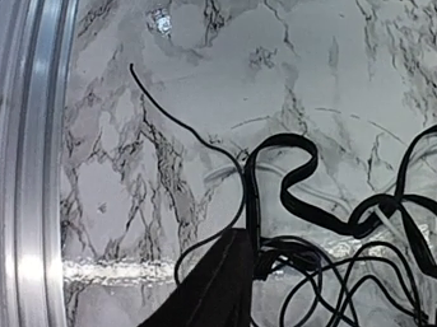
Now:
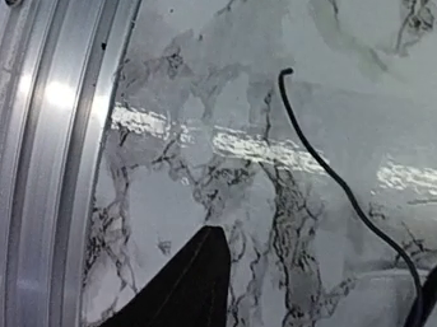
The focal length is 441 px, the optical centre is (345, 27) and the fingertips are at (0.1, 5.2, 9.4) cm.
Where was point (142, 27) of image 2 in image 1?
[70, 86]
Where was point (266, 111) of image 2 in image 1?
[142, 104]
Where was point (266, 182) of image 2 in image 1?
[150, 144]
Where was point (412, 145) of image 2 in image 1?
[225, 93]
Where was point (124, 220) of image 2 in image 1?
[78, 201]
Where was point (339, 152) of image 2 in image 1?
[185, 112]
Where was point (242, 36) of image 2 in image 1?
[123, 69]
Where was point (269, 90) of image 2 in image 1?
[141, 92]
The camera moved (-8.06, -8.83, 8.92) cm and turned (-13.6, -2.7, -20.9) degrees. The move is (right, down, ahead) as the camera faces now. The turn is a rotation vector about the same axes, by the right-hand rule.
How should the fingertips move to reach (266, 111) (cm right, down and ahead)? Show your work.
Same point in image 1: (142, 104)
Lens distortion: large, but it mostly cancels out here
Corrected for the turn = (142, 104) rotated by (13.6, 2.7, 20.9) degrees = (170, -72)
Shift in y = -72 - 111 = -183 px
Pixels from centre = -72 - 27 = -99 px
Depth = (focal length * move down - pixels from centre * move ahead) / shift = (441 * (-8.83) - (-99) * 8.92) / (-183) = (-3894.03 - (-883.08)) / (-183) = -3010.95 / (-183) = 16.5 cm
Right of the camera = (x - centre x) * depth / focal length = (266 - 345) * 16.5 / 441 = -3.0 cm
Down from the camera = (y - centre y) * depth / focal length = (111 - 27) * 16.5 / 441 = 3.1 cm
Offset = (right, down, depth) - fingertips = (-3.0, 3.1, 16.5) - (0.1, 5.2, 9.4) = (-3.1, -2.1, 7.1) cm
Between the fingers? no
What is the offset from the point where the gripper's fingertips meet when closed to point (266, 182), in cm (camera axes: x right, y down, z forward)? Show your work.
Same point in image 1: (150, 144)
Lens distortion: large, but it mostly cancels out here
Corrected for the turn = (150, 144) rotated by (13.6, 2.7, 20.9) degrees = (168, -32)
Shift in y = -32 - 182 = -214 px
Pixels from centre = -32 - 27 = -59 px
Depth = (focal length * move down - pixels from centre * move ahead) / shift = (441 * (-8.83) - (-59) * 8.92) / (-214) = (-3894.03 - (-526.28)) / (-214) = -3367.75 / (-214) = 15.7 cm
Right of the camera ≈ -2.9 cm
Down from the camera ≈ 5.8 cm
Offset = (right, down, depth) - fingertips = (-2.9, 5.8, 15.7) - (0.1, 5.2, 9.4) = (-3.0, 0.6, 6.3) cm
Between the fingers? no
